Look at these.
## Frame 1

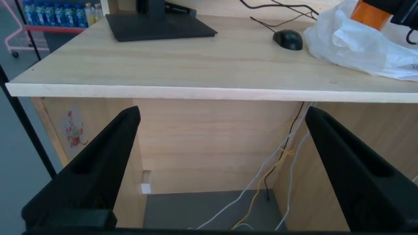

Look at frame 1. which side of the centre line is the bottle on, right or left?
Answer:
Left
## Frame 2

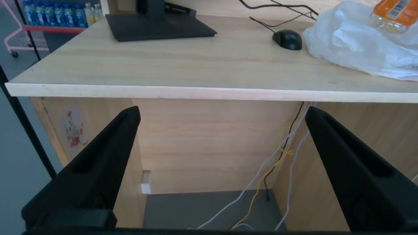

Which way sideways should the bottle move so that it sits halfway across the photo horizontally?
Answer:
Left
